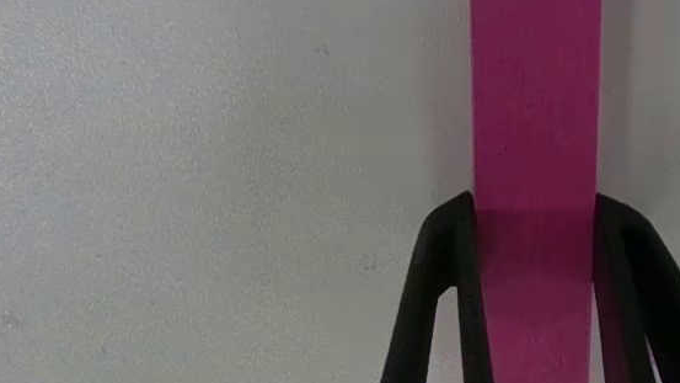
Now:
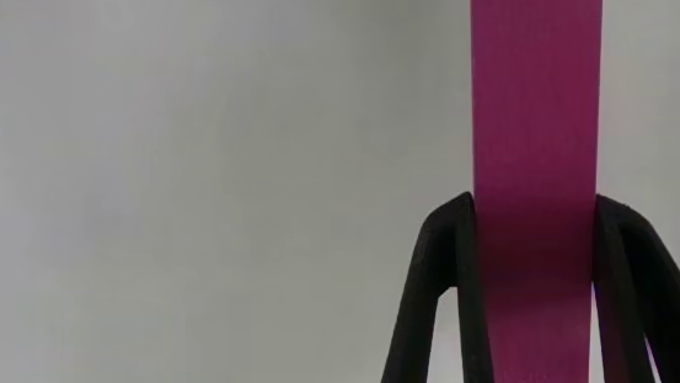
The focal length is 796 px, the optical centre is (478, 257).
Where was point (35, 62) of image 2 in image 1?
out of view
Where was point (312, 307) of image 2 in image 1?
out of view
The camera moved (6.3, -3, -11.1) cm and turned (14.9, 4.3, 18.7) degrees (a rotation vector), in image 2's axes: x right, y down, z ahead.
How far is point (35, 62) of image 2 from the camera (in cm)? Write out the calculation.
Same point in image 1: out of view, so can't triangulate
Depth by eye ≈ 21.7 cm
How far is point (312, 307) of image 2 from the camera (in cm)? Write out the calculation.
Same point in image 1: out of view, so can't triangulate
Depth by eye ≈ 23.2 cm
